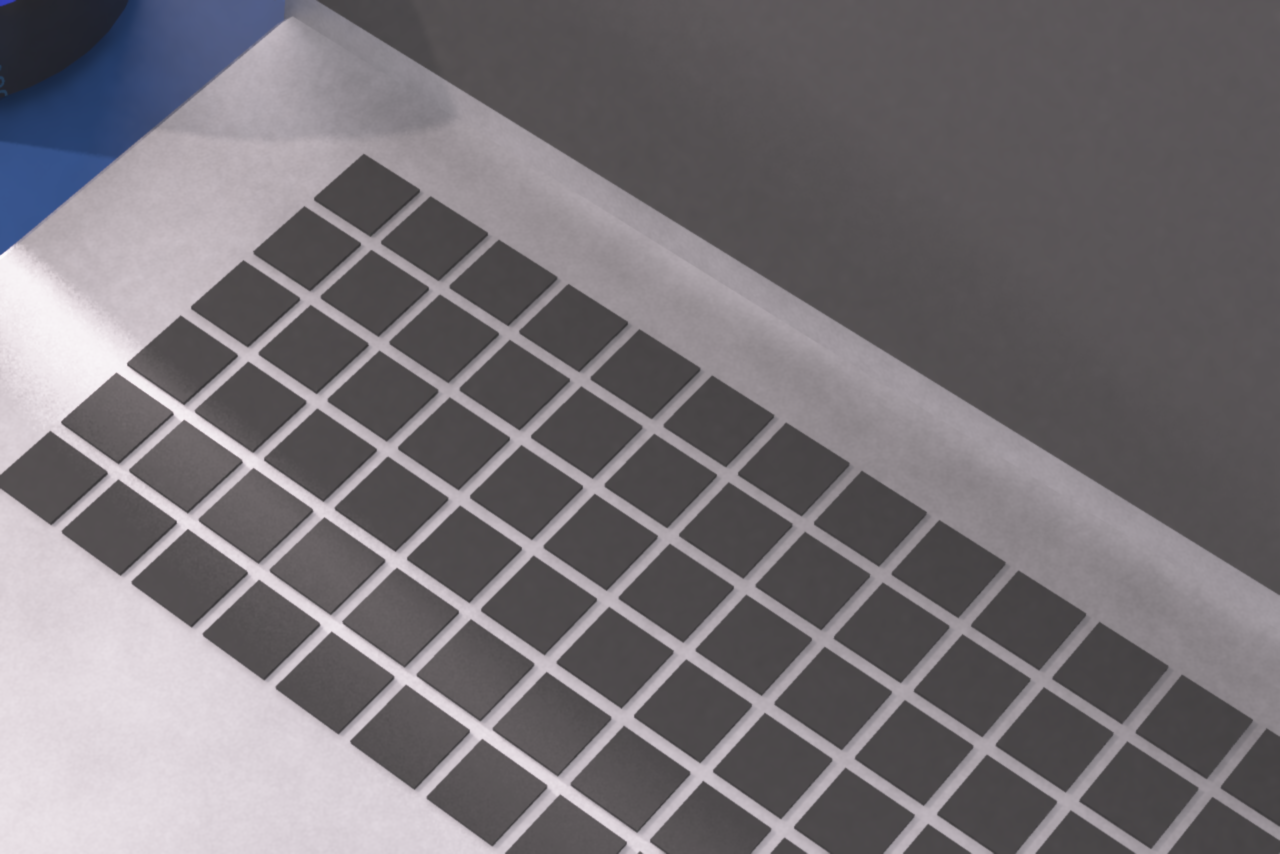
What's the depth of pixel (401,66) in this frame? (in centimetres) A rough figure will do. 69cm
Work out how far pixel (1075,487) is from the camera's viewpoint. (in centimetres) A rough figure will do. 63cm
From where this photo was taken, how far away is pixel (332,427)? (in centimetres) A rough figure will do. 64cm
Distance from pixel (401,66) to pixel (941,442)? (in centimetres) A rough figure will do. 15cm
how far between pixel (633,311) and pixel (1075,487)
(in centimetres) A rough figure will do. 10cm
